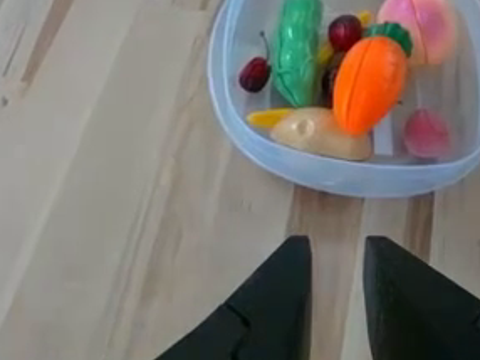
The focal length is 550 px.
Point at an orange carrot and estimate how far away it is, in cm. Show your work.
Position in the image: (368, 84)
Edges: (354, 134), (383, 38)
Span in pixels = sqrt((383 - 354)**2 + (134 - 38)**2) = 100 px
Real span ~ 5.9 cm
Depth = focal length * real span / span in pixels = 550 * 5.9 / 100 = 32.5 cm
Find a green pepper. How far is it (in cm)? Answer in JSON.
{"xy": [297, 47], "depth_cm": 33.5}
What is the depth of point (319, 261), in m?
0.313
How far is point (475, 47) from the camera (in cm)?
33.9
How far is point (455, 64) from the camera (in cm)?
36.8
